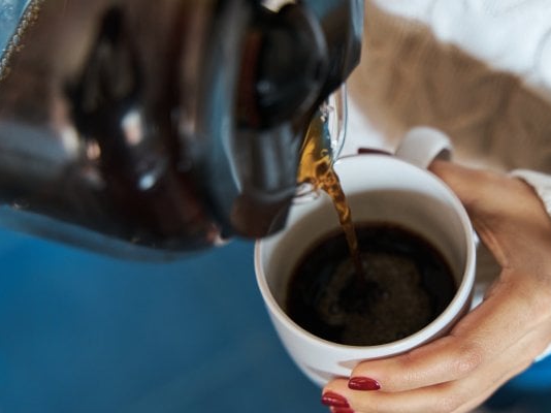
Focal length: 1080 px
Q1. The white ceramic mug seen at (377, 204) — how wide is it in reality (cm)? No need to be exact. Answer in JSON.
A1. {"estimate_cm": 8}

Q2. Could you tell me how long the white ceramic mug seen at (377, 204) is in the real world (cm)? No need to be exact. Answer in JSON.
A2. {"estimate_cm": 11}

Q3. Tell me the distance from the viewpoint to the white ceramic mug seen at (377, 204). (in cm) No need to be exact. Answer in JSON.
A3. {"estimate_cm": 46}

